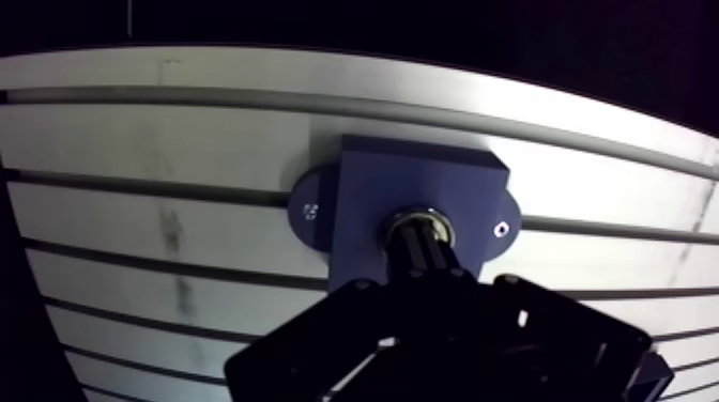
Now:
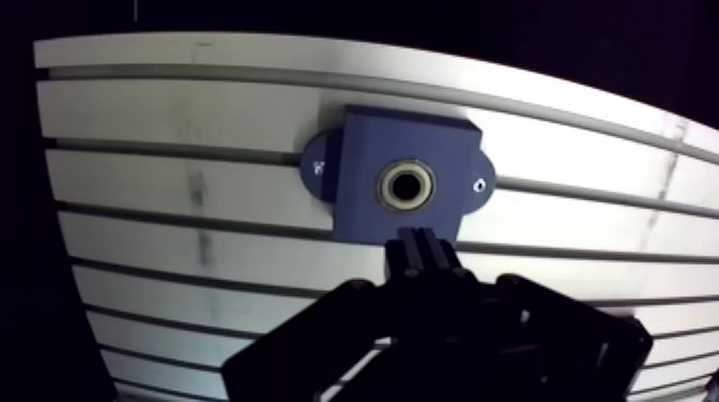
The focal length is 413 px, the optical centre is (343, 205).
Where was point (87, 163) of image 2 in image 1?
[51, 198]
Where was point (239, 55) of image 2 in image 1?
[213, 75]
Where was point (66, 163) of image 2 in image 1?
[31, 197]
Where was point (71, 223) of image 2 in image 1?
[40, 262]
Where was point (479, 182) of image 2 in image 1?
[501, 225]
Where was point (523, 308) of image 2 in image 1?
on the gripper
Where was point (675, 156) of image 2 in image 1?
[713, 184]
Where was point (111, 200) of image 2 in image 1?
[80, 240]
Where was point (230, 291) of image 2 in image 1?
[215, 340]
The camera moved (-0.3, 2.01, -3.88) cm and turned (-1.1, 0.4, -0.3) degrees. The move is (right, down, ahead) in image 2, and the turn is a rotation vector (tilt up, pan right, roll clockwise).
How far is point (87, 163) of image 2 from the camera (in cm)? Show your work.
In image 1: (51, 198)
Lens distortion: too large to triangulate
Depth by eye: about 24.2 cm
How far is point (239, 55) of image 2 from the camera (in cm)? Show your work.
In image 1: (213, 75)
Lens distortion: too large to triangulate
Depth by eye: about 21.5 cm
